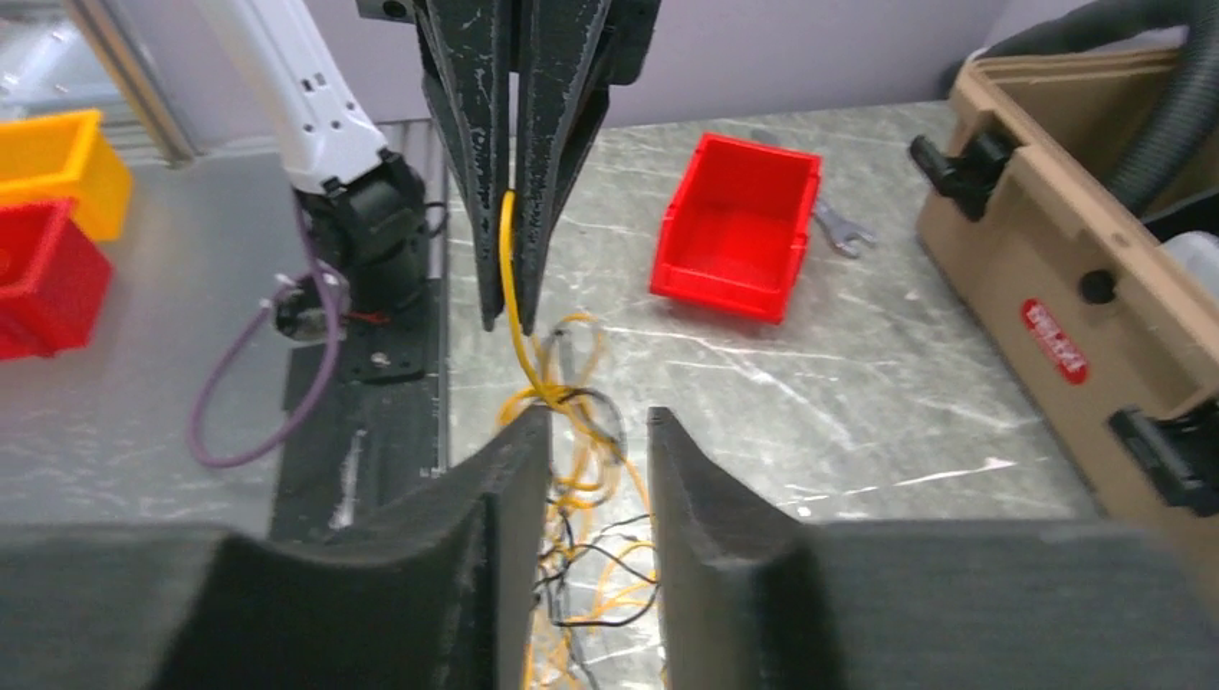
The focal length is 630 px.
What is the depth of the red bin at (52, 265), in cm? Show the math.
Real size: about 13.3 cm
Edges: (56, 200), (56, 352)
Size in pixels = 352 - 200 = 152 px
Distance = focal length * real size / size in pixels = 630 * 13.3 / 152 = 55.1 cm
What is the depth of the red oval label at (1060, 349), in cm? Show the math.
Real size: about 7.5 cm
Edges: (1025, 301), (1084, 380)
Size in pixels = sqrt((1084 - 1025)^2 + (380 - 301)^2) = 99 px
Distance = focal length * real size / size in pixels = 630 * 7.5 / 99 = 47.7 cm
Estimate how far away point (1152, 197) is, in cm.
51.2
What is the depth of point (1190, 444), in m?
0.344
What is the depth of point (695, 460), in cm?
10.7
